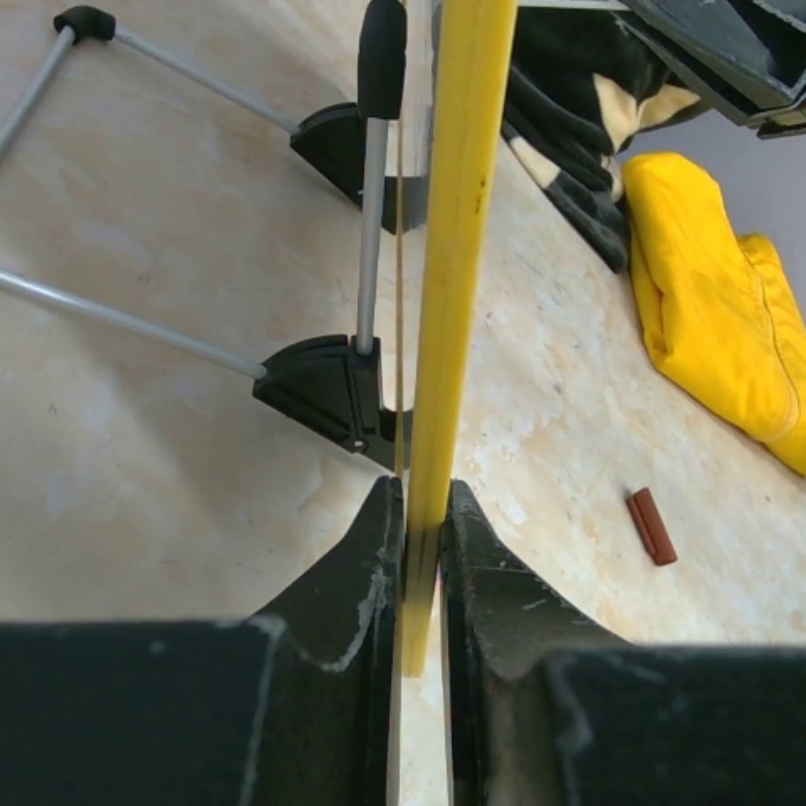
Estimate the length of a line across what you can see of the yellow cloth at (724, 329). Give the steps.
Physical size ≈ 29.2 cm
Opposite edges: (640, 157), (793, 467)
Size in pixels = √((793 − 640)² + (467 − 157)²) = 346 px
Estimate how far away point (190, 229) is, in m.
0.27
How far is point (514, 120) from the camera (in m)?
0.56
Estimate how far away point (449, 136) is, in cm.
7.3
